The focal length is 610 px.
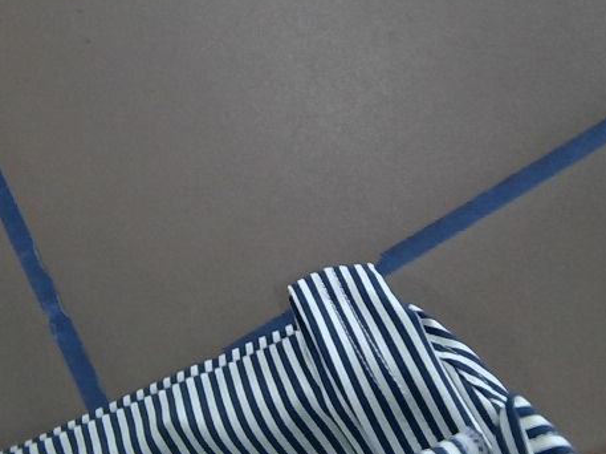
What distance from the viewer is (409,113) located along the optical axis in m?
0.29

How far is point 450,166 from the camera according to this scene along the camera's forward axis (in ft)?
0.91

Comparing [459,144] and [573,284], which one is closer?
[573,284]

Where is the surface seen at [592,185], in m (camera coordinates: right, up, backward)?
(0.125, 0.018, -0.267)

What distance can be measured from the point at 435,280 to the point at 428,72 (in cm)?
10.3

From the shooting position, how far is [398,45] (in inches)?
11.94

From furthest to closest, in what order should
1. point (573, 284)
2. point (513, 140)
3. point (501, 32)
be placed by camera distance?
point (501, 32), point (513, 140), point (573, 284)

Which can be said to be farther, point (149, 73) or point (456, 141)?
point (149, 73)

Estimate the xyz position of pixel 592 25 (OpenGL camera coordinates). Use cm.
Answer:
(13.6, 9.5, -29.5)

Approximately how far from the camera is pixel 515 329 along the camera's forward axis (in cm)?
24.7

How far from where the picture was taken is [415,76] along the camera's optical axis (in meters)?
0.30

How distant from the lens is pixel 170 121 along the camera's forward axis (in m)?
0.30

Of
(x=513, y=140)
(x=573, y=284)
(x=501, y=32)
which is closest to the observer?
(x=573, y=284)

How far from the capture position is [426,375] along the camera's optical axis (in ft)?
0.74

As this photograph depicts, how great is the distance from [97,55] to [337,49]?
12.6cm

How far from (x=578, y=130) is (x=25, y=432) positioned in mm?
276

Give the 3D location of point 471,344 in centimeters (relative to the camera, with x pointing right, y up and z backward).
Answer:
(6.8, -4.8, -24.7)

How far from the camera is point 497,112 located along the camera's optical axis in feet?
0.93

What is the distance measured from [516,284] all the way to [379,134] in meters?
0.09

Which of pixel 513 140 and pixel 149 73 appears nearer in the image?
pixel 513 140

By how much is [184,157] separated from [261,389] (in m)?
0.12

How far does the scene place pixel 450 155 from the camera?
279 mm

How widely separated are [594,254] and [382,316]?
9.4 cm
